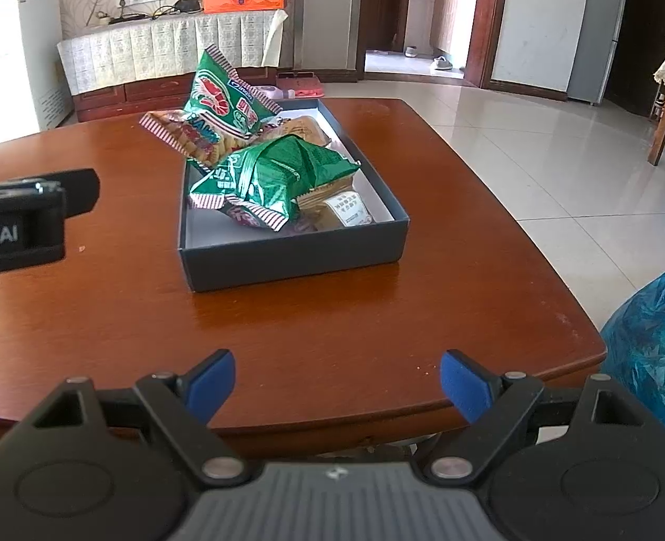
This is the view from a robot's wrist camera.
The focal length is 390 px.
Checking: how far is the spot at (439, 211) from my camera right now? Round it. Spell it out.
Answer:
Thirty-seven centimetres
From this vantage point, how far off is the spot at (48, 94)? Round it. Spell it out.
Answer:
One hundred fifty-five centimetres
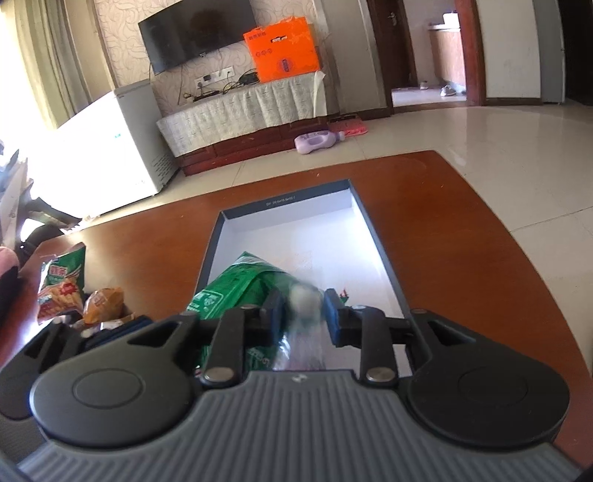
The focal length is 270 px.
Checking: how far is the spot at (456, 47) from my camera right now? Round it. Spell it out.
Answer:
Two hundred fourteen centimetres
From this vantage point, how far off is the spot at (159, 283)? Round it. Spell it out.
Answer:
Thirty-two centimetres
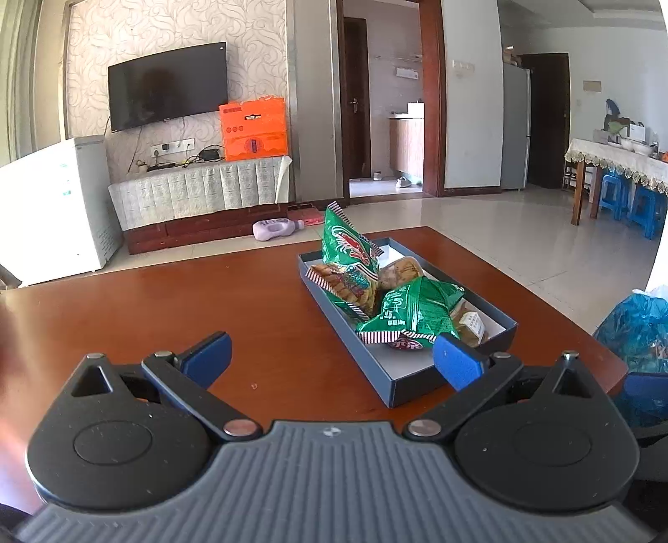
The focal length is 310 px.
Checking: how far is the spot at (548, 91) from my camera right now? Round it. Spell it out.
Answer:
Three hundred twenty-one centimetres
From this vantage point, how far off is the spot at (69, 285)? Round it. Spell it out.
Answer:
Fifty centimetres
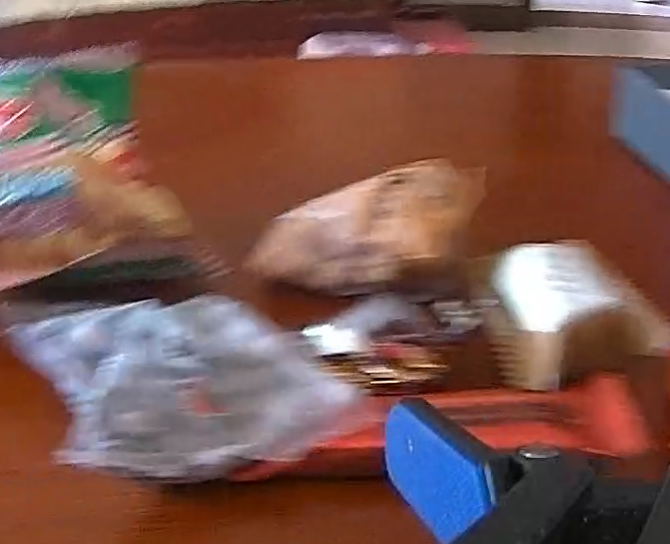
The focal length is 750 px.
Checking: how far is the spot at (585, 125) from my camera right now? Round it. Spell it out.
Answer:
Forty-three centimetres
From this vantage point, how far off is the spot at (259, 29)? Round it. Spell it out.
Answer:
One hundred eighty-nine centimetres
